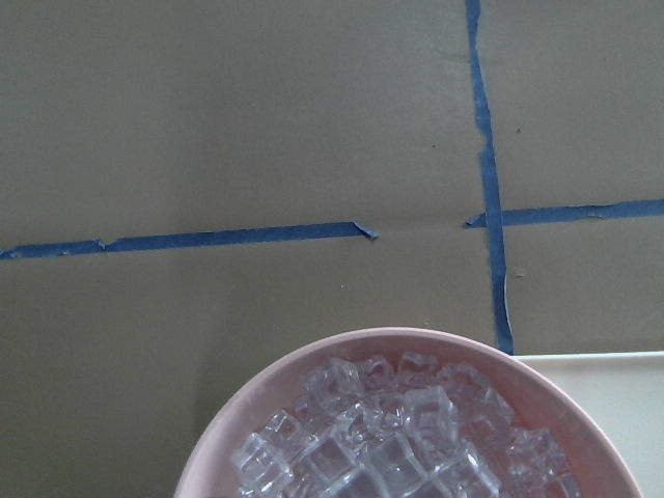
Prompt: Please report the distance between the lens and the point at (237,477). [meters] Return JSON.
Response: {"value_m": 0.245}

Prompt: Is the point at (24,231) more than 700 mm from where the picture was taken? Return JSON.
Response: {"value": false}

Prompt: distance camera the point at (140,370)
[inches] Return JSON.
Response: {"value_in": 12.9}

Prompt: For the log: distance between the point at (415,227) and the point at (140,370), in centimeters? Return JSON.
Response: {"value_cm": 21.1}

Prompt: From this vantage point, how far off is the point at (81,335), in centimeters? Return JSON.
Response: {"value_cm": 33.8}

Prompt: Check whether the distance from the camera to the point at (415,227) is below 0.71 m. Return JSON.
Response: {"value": true}

